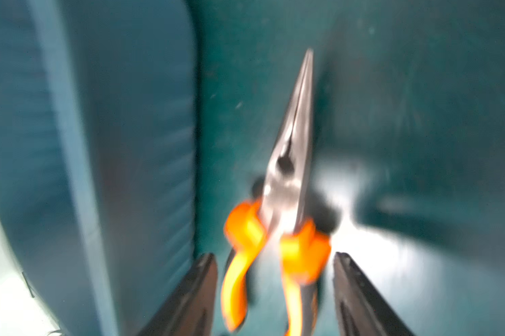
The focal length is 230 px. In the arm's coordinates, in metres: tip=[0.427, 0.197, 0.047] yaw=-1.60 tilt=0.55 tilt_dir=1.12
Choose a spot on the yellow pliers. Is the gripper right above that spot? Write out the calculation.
Yellow pliers: at (265, 217)
Spot straight below the gripper: (280, 254)
Offset right in the picture ≈ -0.009 m
Offset up in the picture ≈ 0.013 m
Picture right, in the arm's axes = (cos(yaw), sin(yaw)) = (cos(-1.60), sin(-1.60)) = (-0.029, -1.000)
Picture up, in the arm's axes = (-sin(yaw), cos(yaw)) = (1.000, -0.029)
Move = offset right × picture right + offset up × picture up = -0.009 × (-0.029, -1.000) + 0.013 × (1.000, -0.029) = (0.013, 0.009) m
Goal = tip + move = (0.427, 0.197) + (0.013, 0.009) = (0.440, 0.206) m
Distance to move = √(0.013² + 0.009²) = 0.016 m
Lined up (within 0.02 m)? 0.016 < 0.02, so yes
